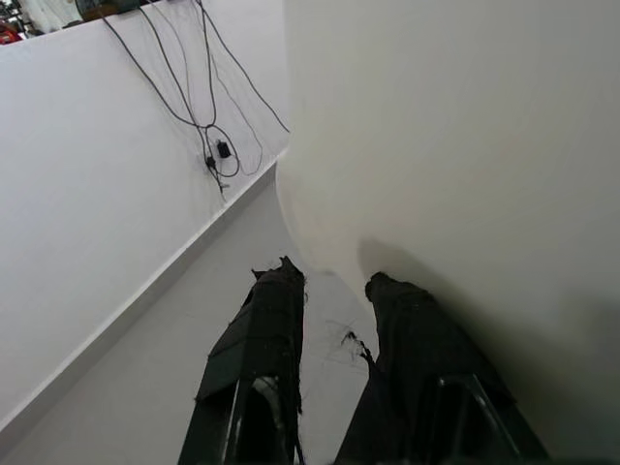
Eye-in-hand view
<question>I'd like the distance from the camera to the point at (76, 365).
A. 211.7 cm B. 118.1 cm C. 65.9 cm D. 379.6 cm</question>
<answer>B. 118.1 cm</answer>
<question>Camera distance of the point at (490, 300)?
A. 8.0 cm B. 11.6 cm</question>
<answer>A. 8.0 cm</answer>
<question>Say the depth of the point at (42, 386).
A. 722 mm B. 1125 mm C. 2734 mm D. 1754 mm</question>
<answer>B. 1125 mm</answer>
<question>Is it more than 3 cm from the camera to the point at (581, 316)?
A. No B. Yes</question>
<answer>B. Yes</answer>
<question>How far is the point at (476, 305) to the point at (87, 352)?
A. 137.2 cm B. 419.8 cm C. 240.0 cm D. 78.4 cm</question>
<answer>A. 137.2 cm</answer>
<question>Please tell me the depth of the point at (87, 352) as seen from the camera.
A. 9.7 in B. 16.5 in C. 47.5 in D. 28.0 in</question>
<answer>C. 47.5 in</answer>
